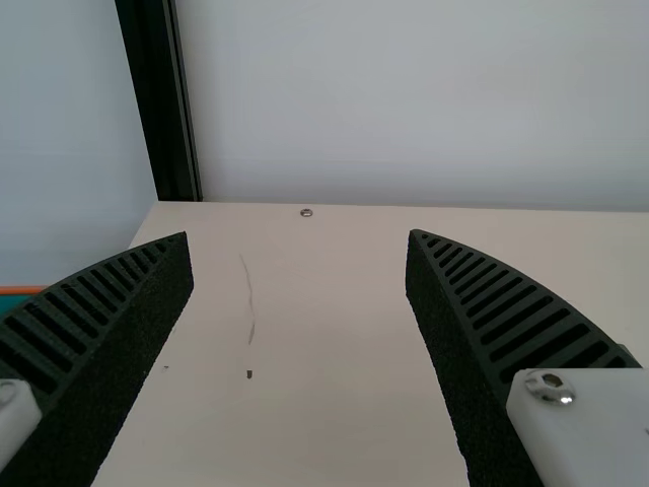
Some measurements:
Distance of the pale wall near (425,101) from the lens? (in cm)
44.0cm

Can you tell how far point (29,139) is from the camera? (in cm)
44.6cm

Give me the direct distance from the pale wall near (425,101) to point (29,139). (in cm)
45.0cm

